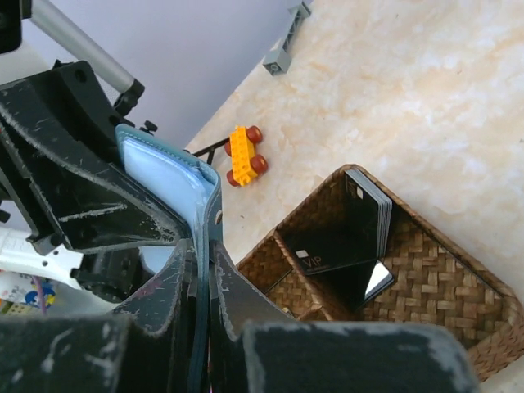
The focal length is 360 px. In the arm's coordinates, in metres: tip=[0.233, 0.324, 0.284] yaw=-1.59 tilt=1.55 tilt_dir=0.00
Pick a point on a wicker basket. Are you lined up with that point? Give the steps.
Wicker basket: pixel (444, 292)
Spot straight below the gripper: (405, 365)
Error right in the image ≈ 0.052 m
Error up in the image ≈ 0.052 m
Image right, in the arm's axes = (cos(yaw), sin(yaw)) = (cos(-1.59), sin(-1.59)) = (-0.019, -1.000)
Image up, in the arm's axes = (-sin(yaw), cos(yaw)) = (1.000, -0.019)
Move = error right × image right + error up × image up = 0.052 × (-0.019, -1.000) + 0.052 × (1.000, -0.019) = (0.051, -0.053) m
Target = tip + move = (0.233, 0.324) + (0.051, -0.053) = (0.284, 0.271) m
Distance to move = √(0.051² + (-0.053)²) = 0.074 m
Lined up (within 0.02 m)? 0.074 ≥ 0.02, so no
